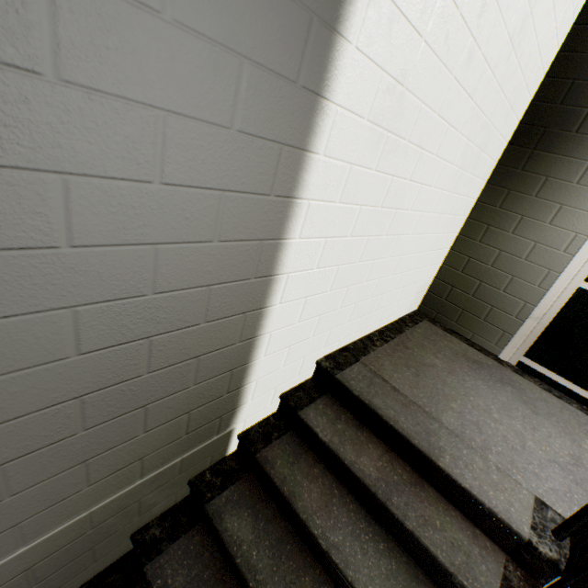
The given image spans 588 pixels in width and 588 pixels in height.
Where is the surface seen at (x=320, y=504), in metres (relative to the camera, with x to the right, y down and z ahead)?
(0.14, 1.13, 1.58)

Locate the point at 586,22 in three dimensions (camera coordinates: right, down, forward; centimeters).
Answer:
(216, -201, 217)

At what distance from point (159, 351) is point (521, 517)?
187 centimetres

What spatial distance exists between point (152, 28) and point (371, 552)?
211 cm

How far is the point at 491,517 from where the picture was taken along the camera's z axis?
1466 mm

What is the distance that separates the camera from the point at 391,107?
1.25m

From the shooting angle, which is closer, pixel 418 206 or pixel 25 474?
pixel 25 474

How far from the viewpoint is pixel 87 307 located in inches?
31.1

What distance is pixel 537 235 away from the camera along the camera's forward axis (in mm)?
2551

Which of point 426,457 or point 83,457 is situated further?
point 426,457

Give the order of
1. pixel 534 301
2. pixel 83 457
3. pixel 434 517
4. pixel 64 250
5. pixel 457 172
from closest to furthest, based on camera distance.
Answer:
pixel 64 250
pixel 83 457
pixel 434 517
pixel 457 172
pixel 534 301

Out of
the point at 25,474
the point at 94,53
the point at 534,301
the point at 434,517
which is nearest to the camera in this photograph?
the point at 94,53

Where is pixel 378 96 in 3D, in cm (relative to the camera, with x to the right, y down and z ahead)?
(34, -78, 116)

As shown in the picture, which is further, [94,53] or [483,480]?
[483,480]

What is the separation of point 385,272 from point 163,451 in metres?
1.74

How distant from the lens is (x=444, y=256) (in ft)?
10.0

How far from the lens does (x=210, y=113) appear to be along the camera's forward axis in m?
0.76

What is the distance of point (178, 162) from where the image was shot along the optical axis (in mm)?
762

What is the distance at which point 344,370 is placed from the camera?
2.05 metres

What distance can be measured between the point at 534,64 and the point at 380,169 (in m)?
1.80

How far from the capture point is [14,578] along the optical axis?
3.64 feet

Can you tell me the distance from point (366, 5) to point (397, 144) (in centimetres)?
60

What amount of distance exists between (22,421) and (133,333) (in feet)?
1.18
